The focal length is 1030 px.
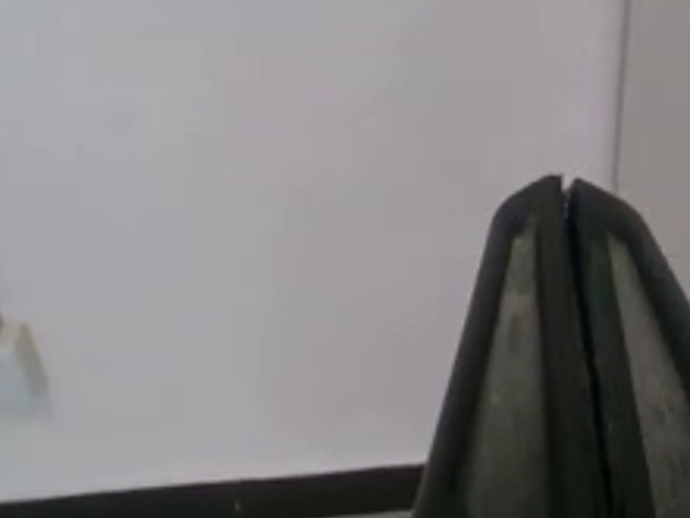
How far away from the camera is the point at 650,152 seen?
745mm

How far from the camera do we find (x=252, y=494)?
3.633 ft

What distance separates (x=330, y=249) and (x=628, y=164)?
0.274 m

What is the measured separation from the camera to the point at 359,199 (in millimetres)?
895

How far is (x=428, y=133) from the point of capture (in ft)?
2.809

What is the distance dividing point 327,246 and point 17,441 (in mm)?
384

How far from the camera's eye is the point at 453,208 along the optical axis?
0.900 metres

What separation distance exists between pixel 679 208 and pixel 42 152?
1.664 feet

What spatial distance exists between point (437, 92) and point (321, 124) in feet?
0.324

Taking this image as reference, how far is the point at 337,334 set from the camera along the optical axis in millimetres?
985

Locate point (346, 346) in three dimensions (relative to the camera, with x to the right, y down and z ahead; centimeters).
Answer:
(0.2, 8.4, 99.3)

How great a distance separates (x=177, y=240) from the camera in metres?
0.917

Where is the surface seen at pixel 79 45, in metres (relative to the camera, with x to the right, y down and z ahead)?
(-0.200, -0.163, 0.813)

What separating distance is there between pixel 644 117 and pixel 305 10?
27.2cm

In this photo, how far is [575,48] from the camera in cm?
81.2

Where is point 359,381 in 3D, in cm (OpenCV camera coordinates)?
(1.5, 12.1, 102.3)

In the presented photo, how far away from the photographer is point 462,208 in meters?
0.899
